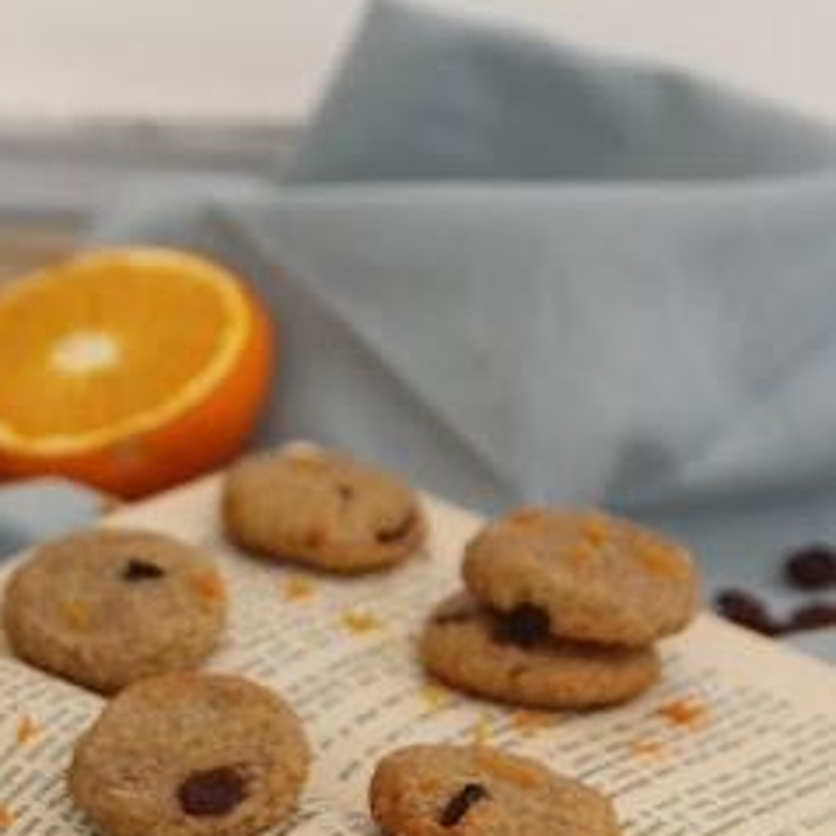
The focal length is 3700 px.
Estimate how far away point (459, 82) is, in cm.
89.5
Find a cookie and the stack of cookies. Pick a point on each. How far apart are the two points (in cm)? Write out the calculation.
Cookie: pixel (498, 820), depth ≈ 63.1 cm
Stack of cookies: pixel (561, 610), depth ≈ 69.2 cm
Difference across the image ≈ 3.6 cm
Depth difference = 69.2 − 63.1 = 6.1 cm
Straight-line distance = √(difference across the image² + depth difference²) = √(3.6² + 6.1²) = 7.1 cm
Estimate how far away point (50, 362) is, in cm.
82.0
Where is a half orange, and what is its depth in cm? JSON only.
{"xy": [110, 369], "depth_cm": 81.6}
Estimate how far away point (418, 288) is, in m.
0.83
